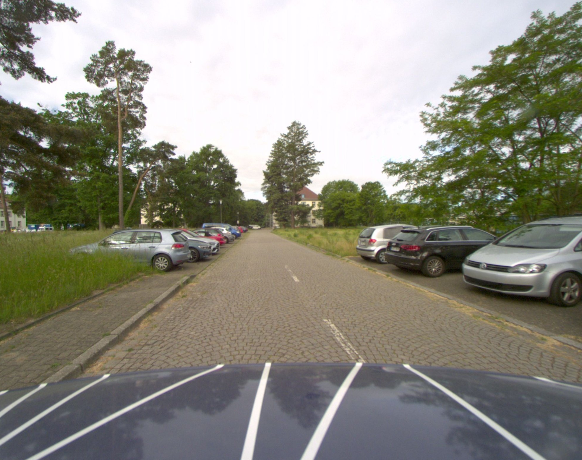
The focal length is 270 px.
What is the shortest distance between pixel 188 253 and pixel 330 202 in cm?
7356

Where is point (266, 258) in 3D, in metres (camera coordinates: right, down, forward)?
(-1.23, 1.38, 12.94)

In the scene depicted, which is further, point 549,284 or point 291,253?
point 291,253

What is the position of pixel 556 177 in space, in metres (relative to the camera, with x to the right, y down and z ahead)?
(10.58, -2.13, 11.78)

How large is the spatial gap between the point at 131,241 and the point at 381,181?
63807mm

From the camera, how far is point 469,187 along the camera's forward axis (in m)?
13.7

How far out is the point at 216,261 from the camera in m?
12.5

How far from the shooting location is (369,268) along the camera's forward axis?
10.6 metres

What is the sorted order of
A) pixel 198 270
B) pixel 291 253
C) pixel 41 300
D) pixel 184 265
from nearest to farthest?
pixel 41 300 < pixel 184 265 < pixel 198 270 < pixel 291 253

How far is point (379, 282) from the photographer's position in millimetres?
8013

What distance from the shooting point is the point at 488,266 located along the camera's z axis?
19.4 ft

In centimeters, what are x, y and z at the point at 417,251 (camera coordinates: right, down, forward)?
(353, 60, 794)

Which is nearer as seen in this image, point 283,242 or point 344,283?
point 344,283

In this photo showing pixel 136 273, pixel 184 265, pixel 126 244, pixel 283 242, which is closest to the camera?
pixel 136 273

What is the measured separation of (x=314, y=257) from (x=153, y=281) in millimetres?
8149

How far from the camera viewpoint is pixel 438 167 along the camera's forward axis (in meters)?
14.8

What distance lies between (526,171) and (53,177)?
723 inches

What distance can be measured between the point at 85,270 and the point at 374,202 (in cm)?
6460

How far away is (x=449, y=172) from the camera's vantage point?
1347 cm

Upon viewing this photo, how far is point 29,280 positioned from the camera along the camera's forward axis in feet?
13.7

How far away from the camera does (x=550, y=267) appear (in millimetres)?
5230

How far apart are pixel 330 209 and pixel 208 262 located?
68.6m

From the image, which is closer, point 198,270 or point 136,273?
point 136,273
